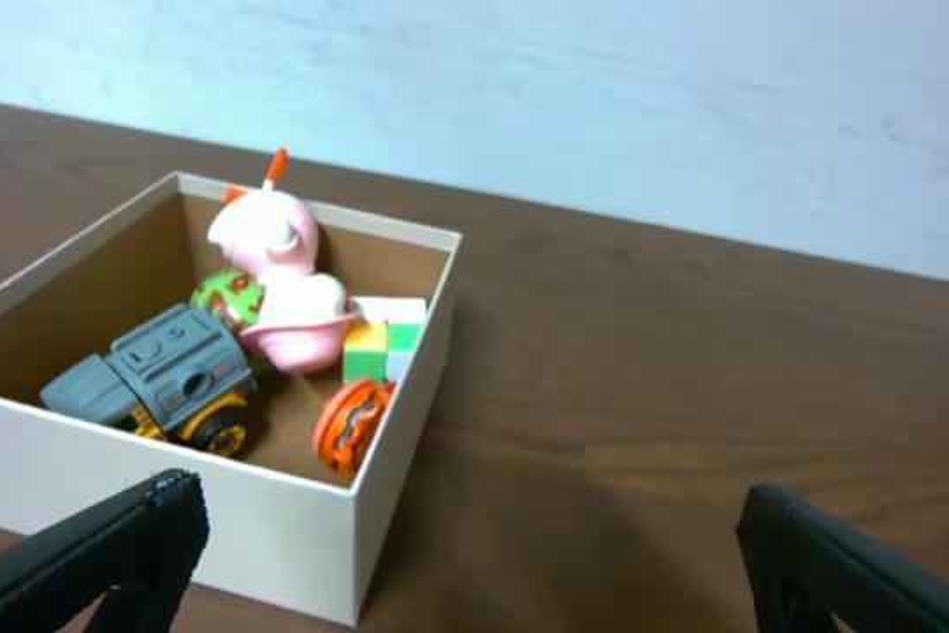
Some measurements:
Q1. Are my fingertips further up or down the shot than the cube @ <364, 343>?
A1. down

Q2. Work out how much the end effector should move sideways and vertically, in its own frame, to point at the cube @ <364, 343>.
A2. 2.3 in left, 3.0 in down

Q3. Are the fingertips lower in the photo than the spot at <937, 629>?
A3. no

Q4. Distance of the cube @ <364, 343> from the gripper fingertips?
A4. 9.1 in

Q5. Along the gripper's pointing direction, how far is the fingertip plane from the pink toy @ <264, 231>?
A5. 8.4 in

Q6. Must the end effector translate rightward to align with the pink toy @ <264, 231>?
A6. no

